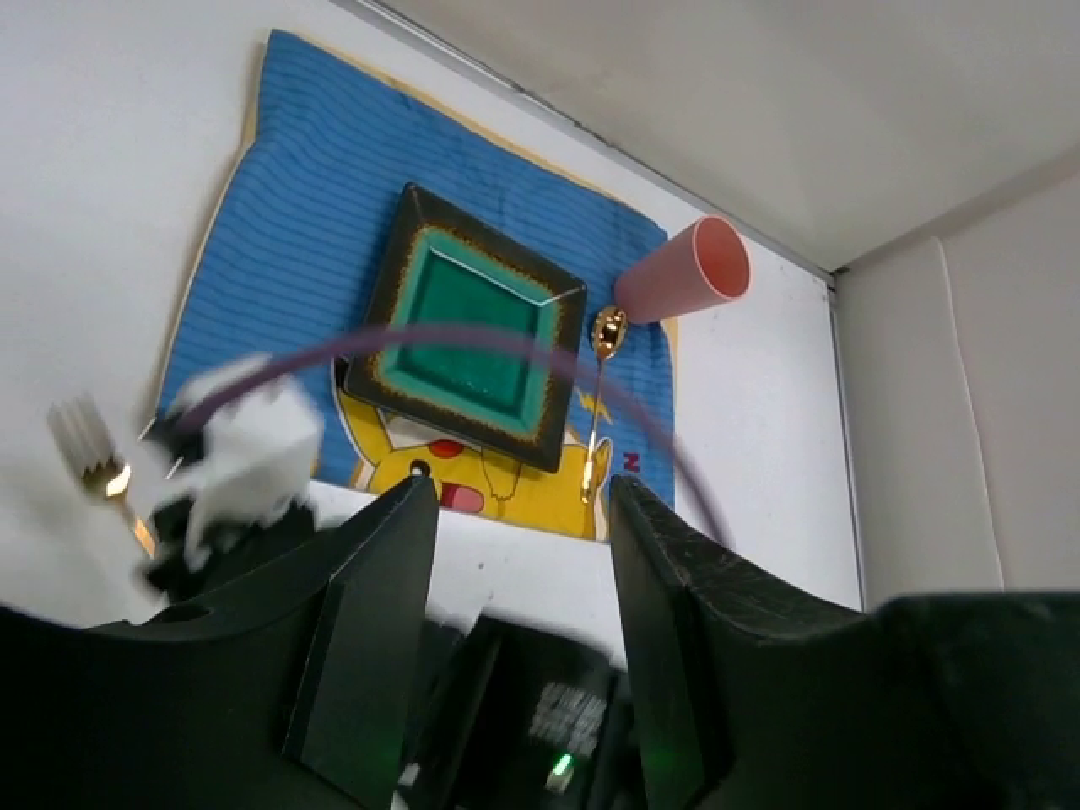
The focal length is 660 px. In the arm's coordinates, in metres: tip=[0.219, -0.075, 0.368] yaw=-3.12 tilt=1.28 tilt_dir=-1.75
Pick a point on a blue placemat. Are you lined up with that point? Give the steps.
Blue placemat: pixel (287, 270)
Where the gripper would land if lowered straight down: (226, 587)
Offset right in the picture ≈ 0.009 m
Offset up in the picture ≈ 0.238 m
Picture right, in the arm's axes = (cos(yaw), sin(yaw)) = (cos(-3.12), sin(-3.12)) = (-1.000, -0.022)
Picture up, in the arm's axes = (-sin(yaw), cos(yaw)) = (0.022, -1.000)
Move = offset right × picture right + offset up × picture up = 0.009 × (-1.000, -0.022) + 0.238 × (0.022, -1.000) = (-0.004, -0.238) m
New position = tip + move = (0.219, -0.075) + (-0.004, -0.238) = (0.215, -0.313) m
Distance to move = √((-0.004)² + (-0.238)²) = 0.238 m
Lined up (within 0.02 m)? 0.238 ≥ 0.02, so no
